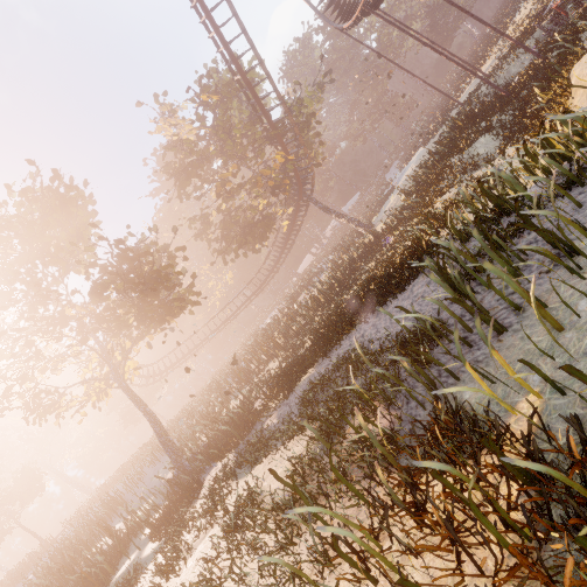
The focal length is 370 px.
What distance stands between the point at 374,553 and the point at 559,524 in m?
1.50

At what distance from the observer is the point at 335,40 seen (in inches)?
2895

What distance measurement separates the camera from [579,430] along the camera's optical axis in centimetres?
280

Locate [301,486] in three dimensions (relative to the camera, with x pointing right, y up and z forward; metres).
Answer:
(0.12, -3.32, 6.23)

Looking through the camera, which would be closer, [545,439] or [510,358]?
[545,439]

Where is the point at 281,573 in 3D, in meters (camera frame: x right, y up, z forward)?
(-0.16, -3.67, 4.65)

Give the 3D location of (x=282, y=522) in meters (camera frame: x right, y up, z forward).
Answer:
(-0.18, -3.63, 5.68)

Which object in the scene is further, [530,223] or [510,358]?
[530,223]

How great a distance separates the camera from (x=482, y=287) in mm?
6708

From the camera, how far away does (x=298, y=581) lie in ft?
15.0

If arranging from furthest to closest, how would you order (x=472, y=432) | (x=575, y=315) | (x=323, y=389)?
(x=323, y=389) > (x=575, y=315) > (x=472, y=432)

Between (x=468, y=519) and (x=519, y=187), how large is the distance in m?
5.88

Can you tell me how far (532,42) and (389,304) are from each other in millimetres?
23702

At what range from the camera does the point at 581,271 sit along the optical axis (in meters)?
4.74

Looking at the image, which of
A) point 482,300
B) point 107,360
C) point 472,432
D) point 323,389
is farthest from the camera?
point 107,360

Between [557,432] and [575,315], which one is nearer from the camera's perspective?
[557,432]

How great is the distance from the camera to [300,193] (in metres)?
32.4

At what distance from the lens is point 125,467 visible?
3401 centimetres

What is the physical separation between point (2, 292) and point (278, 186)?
19609 millimetres

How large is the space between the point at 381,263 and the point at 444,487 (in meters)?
16.3

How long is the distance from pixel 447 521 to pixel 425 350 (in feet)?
11.1

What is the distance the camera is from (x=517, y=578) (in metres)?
2.44

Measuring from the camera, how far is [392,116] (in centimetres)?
8392
